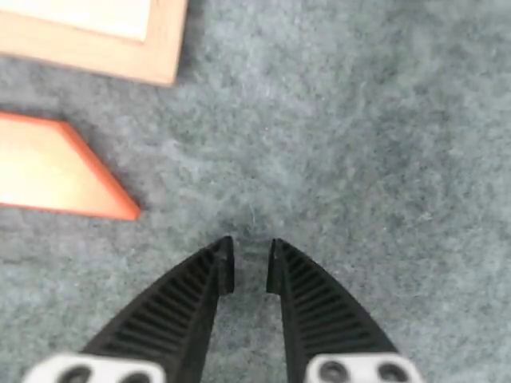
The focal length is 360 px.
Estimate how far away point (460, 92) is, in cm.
12.7
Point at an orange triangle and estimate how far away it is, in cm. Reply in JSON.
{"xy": [50, 171], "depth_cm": 10.3}
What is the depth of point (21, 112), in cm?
10.6
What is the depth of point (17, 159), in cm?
10.1
